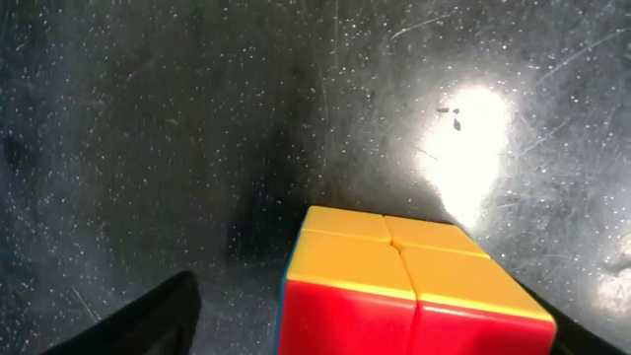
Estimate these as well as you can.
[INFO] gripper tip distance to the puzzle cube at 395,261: 1.3 in
